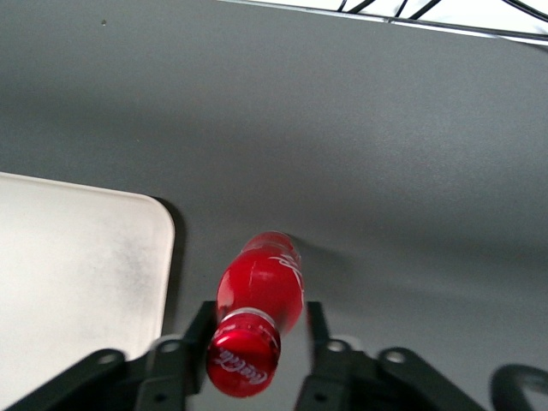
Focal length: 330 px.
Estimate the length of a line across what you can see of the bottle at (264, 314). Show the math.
True span ≈ 4.2 cm
Edges: (216, 307), (297, 320)
Apparent span = √((297 − 216)² + (320 − 307)²) = 82 px
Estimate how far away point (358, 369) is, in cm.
9.7
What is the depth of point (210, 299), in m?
0.305
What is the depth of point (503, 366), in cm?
30.5
